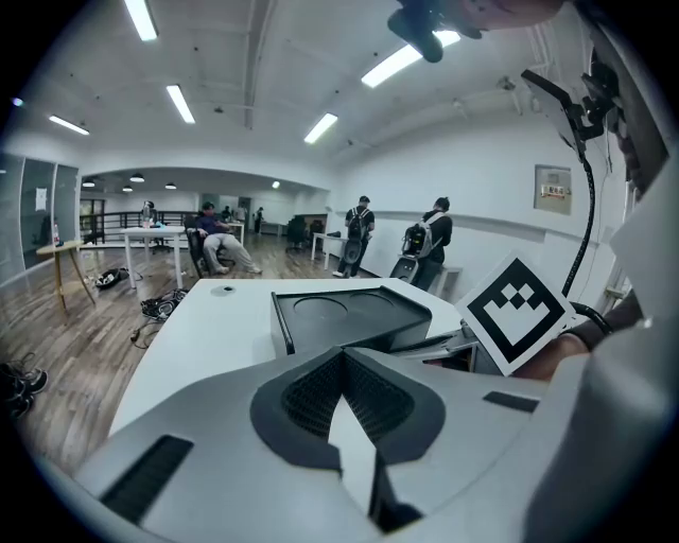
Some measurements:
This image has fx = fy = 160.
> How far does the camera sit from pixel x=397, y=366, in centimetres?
7.4 cm
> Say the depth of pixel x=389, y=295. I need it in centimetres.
33.2 cm
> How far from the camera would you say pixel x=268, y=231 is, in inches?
200.4 in
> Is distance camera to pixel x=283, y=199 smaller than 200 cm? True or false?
False
